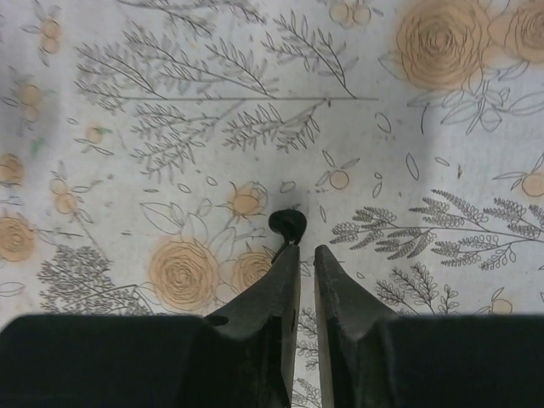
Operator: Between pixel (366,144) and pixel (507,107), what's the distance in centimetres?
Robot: Approximately 6.5 cm.
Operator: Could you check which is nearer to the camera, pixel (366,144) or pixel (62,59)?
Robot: That would be pixel (366,144).
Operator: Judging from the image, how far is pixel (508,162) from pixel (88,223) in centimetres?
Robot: I'd say 21.8 cm.
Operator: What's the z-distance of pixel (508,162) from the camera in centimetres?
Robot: Roughly 15.7 cm.
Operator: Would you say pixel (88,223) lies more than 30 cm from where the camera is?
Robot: No.
